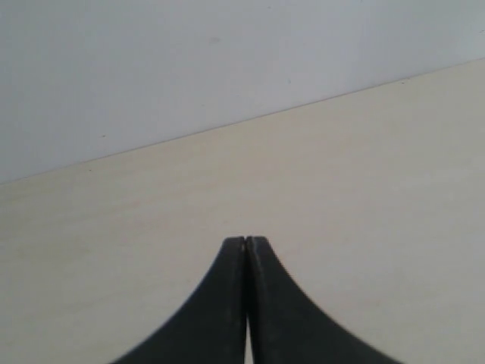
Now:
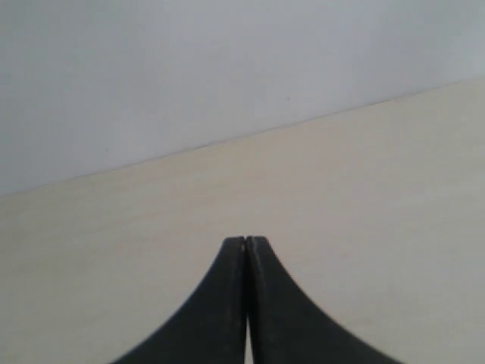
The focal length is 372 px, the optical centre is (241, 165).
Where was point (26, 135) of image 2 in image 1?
[15, 116]
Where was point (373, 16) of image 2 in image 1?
out of view
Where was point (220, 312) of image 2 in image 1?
on the gripper
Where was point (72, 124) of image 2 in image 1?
[62, 104]
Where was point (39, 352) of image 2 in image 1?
[35, 337]
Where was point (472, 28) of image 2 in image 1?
out of view
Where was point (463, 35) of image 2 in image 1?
out of view
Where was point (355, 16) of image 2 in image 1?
out of view
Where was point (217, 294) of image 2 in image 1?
on the gripper
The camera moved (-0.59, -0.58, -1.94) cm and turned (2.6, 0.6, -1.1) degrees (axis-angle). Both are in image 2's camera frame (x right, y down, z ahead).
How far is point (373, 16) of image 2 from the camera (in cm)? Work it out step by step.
Same point in image 1: out of view, so can't triangulate
Depth by eye ~ 43.2 cm
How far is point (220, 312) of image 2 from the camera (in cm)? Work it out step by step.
Same point in image 1: it moves with the camera, so can't triangulate
Depth by eye ~ 7.5 cm
